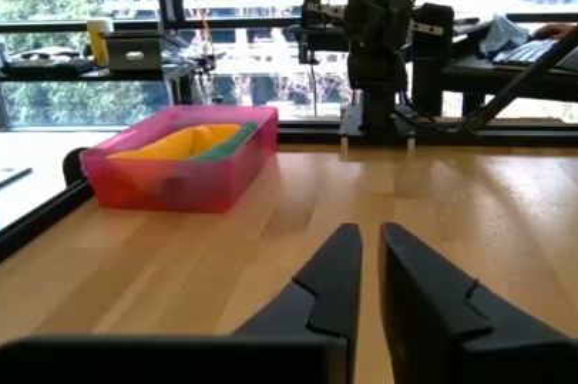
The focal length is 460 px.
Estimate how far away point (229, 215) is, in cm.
53.5
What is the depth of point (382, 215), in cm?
52.6
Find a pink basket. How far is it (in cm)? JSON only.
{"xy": [177, 177], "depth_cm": 53.9}
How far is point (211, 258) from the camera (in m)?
0.448
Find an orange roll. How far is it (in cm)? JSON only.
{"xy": [172, 147], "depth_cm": 62.1}
